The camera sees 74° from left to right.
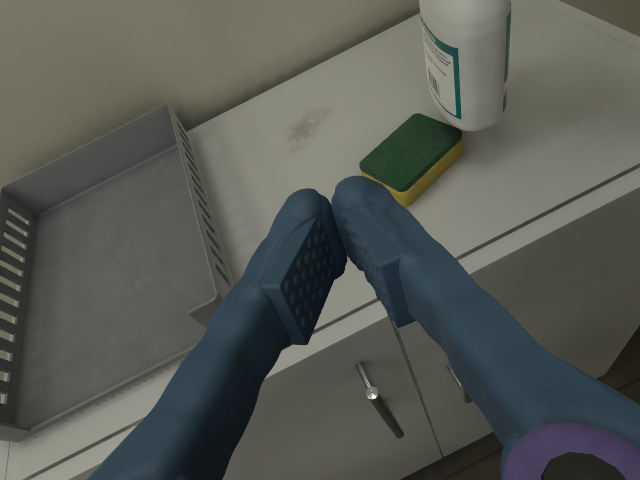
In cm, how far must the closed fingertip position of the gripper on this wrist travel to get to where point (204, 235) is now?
29.7

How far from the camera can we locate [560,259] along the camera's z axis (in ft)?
1.382

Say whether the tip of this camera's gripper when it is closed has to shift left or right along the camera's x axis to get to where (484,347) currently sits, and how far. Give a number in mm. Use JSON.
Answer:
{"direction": "right", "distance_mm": 21}

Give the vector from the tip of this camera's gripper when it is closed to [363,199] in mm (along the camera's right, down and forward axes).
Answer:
(6, -4, -20)

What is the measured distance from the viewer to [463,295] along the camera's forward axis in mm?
82

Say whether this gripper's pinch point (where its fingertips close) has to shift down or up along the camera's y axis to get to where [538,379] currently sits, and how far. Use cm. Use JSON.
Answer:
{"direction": "down", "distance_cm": 2.7}

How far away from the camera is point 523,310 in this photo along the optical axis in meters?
0.482

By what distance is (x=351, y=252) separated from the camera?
12.8 cm

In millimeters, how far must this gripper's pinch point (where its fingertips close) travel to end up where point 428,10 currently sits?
284

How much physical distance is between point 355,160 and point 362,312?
0.641ft

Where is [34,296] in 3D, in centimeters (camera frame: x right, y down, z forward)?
(-34.8, 6.9, 51.7)

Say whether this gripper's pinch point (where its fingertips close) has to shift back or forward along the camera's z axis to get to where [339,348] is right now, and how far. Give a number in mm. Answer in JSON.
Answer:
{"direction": "forward", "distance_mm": 248}

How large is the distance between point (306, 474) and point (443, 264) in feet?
2.109

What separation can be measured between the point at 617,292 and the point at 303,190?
23.44 inches

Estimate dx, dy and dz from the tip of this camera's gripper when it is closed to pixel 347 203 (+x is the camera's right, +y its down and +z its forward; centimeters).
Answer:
(0.1, -0.3, -1.9)

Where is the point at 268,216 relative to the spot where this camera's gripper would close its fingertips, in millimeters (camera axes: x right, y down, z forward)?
(-65, -20, 349)

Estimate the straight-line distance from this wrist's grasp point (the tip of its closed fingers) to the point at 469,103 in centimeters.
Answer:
27.9

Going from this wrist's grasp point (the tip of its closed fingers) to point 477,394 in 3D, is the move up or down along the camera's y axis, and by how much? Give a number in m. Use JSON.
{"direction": "down", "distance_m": 0.034}

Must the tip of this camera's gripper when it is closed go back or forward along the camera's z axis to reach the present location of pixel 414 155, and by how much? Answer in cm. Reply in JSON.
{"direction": "forward", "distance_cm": 29.3}

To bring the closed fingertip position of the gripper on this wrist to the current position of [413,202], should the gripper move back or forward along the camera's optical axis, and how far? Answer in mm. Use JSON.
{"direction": "forward", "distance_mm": 297}
